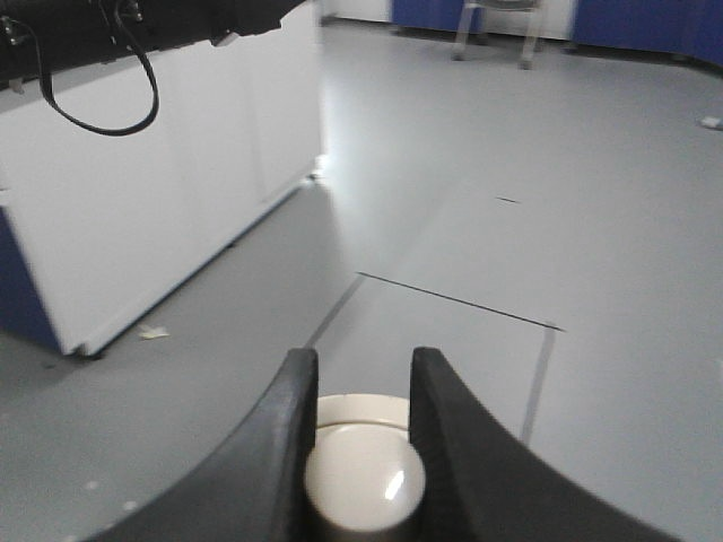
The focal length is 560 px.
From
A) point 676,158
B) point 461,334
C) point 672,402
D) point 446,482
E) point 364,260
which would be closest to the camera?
point 446,482

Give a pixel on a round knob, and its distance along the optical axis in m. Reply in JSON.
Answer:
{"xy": [364, 480], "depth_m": 0.075}

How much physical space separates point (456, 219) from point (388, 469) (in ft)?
6.64

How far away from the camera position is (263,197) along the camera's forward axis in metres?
1.98

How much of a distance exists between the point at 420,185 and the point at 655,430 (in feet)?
4.24

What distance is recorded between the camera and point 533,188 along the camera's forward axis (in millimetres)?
2308

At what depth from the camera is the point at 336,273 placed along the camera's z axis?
179.6cm

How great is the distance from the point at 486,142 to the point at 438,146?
0.24 meters

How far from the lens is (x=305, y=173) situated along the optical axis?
7.297ft

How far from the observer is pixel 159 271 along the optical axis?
1.59 meters

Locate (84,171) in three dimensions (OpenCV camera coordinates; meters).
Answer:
(-0.515, -0.155, 1.051)

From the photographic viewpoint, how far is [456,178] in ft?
7.72

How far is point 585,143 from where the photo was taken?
2703 mm

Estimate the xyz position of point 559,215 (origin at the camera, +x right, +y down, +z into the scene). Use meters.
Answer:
(0.735, -0.146, 2.107)

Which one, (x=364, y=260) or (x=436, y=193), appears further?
(x=436, y=193)

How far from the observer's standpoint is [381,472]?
0.252 feet

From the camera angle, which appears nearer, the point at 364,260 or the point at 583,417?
the point at 583,417

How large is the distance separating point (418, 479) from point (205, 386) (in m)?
1.43
